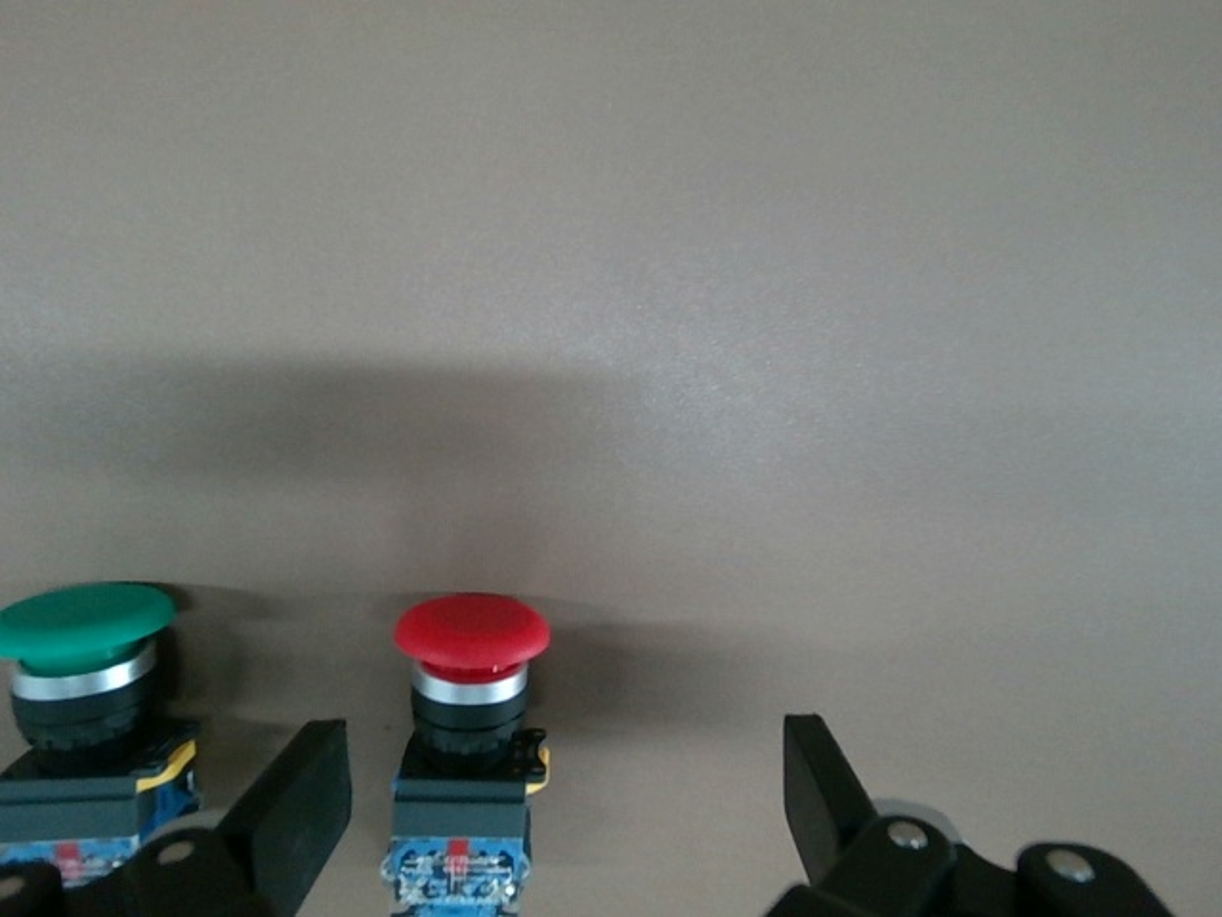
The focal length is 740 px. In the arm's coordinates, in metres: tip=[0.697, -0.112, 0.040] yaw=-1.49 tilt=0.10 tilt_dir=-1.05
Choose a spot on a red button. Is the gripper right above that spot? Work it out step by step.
Red button: pixel (478, 639)
Where the gripper would land: (560, 657)
Offset right in the image ≈ -0.021 m
Offset up in the image ≈ 0.015 m
Image right, in the arm's axes = (cos(yaw), sin(yaw)) = (cos(-1.49), sin(-1.49)) = (0.081, -0.997)
Image up, in the arm's axes = (-sin(yaw), cos(yaw)) = (0.997, 0.081)
Move = offset right × image right + offset up × image up = -0.021 × (0.081, -0.997) + 0.015 × (0.997, 0.081) = (0.013, 0.022) m
New position = tip + move = (0.697, -0.112) + (0.013, 0.022) = (0.710, -0.090) m
Distance to move = √(0.013² + 0.022²) = 0.026 m
Lined up (within 0.02 m)? 0.026 ≥ 0.02, so no
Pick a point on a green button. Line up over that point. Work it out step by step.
Green button: pixel (79, 629)
Where the gripper would land: (560, 657)
Offset right in the image ≈ -0.113 m
Offset up in the image ≈ 0.021 m
Image right, in the arm's axes = (cos(yaw), sin(yaw)) = (cos(-1.49), sin(-1.49)) = (0.081, -0.997)
Image up, in the arm's axes = (-sin(yaw), cos(yaw)) = (0.997, 0.081)
Move = offset right × image right + offset up × image up = -0.113 × (0.081, -0.997) + 0.021 × (0.997, 0.081) = (0.012, 0.114) m
New position = tip + move = (0.697, -0.112) + (0.012, 0.114) = (0.709, 0.002) m
Distance to move = √(0.012² + 0.114²) = 0.115 m
Lined up already (within 0.02 m)? 0.115 ≥ 0.02, so no
